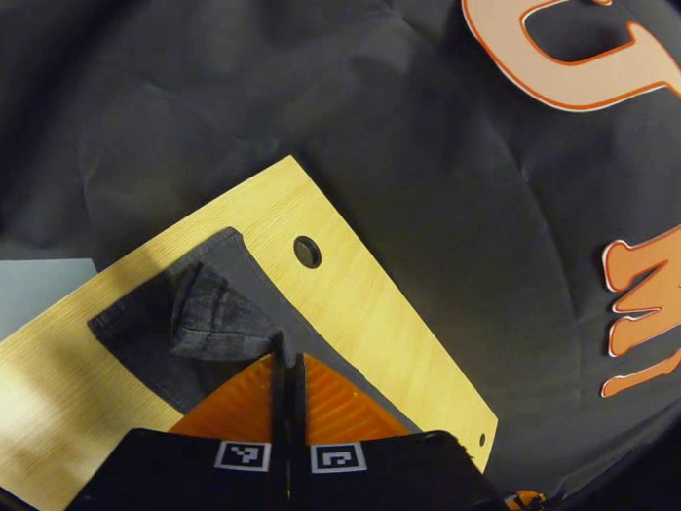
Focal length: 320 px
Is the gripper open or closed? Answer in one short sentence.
The gripper looks closed, with its fingers together at the dark cloth.

Estimate the camera's range to point (272, 151). In millimetres, please.
558 millimetres.

closer to camera: point (392, 408) or point (143, 321)?
Point (143, 321).

Quick one: depth of the point located at (350, 295) (millimetres)?
521 millimetres.

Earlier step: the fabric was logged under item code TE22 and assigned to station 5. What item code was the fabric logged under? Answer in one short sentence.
The fabric was logged under item code TE22.

How far is point (155, 133) from me, looking through this camera (millimetres)?
478 millimetres.

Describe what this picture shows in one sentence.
A gripper with orange fingers is at a folded piece of dark fabric on a light wooden board, which rests on a black surface with orange letters on it.

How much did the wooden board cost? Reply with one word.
Unknown

